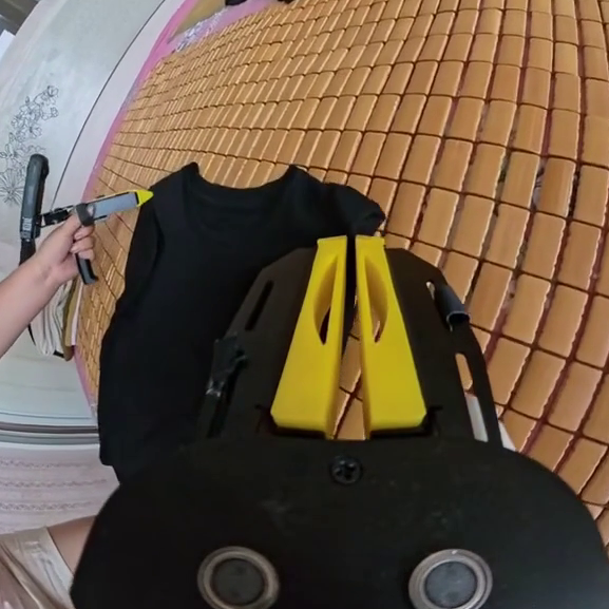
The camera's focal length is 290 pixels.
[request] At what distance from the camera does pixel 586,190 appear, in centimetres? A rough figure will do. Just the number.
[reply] 11
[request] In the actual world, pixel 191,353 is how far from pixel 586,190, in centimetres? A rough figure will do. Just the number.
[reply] 36
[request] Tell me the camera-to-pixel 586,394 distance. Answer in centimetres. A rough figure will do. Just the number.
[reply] 11
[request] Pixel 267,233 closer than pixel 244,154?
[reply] yes
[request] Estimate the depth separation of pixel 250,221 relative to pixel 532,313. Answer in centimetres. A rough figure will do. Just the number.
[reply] 14
